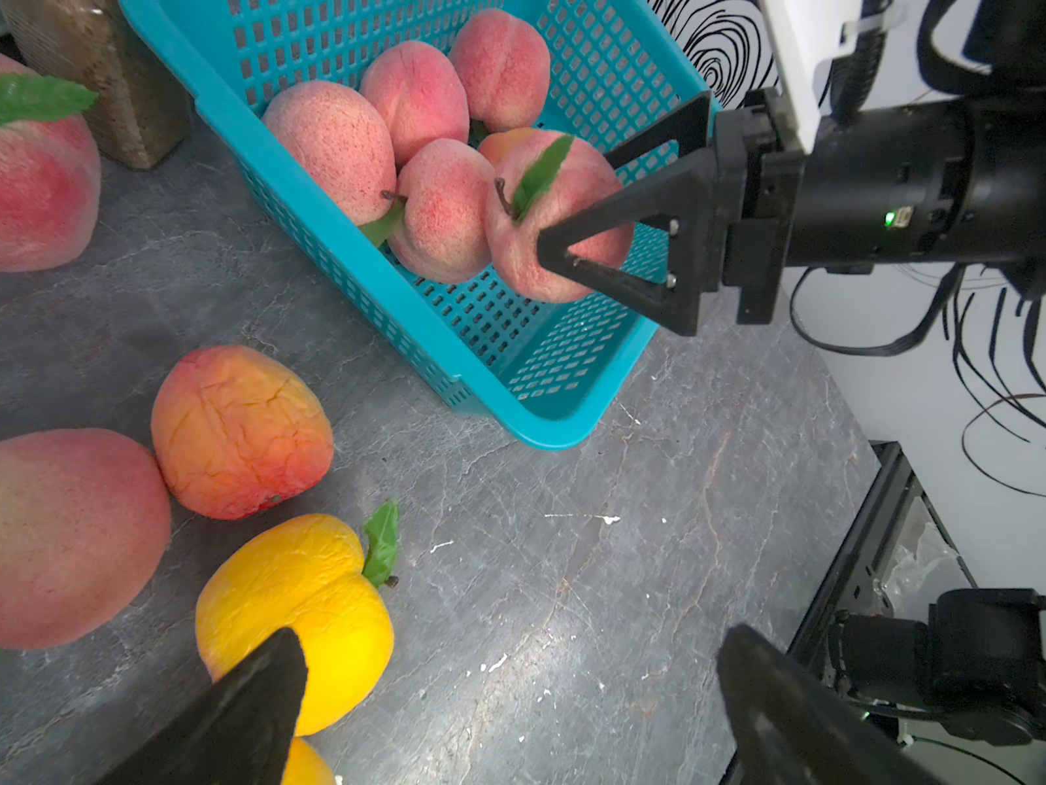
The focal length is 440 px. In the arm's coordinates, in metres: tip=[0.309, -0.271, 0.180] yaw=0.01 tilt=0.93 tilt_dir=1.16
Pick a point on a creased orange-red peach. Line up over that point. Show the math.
Creased orange-red peach: at (242, 429)
Where the gripper would land: (386, 610)
Error right in the image ≈ -0.065 m
Error up in the image ≈ 0.066 m
Image right, in the arm's axes = (cos(yaw), sin(yaw)) = (cos(0.01), sin(0.01)) = (1.000, 0.010)
Image up, in the arm's axes = (-sin(yaw), cos(yaw)) = (-0.010, 1.000)
Move = error right × image right + error up × image up = -0.065 × (1.000, 0.010) + 0.066 × (-0.010, 1.000) = (-0.066, 0.065) m
New position = tip + move = (0.309, -0.271) + (-0.066, 0.065) = (0.243, -0.206) m
Length of the move = √((-0.066)² + 0.065²) = 0.093 m
Lined up to begin with (within 0.02 m)? 0.093 ≥ 0.02, so no
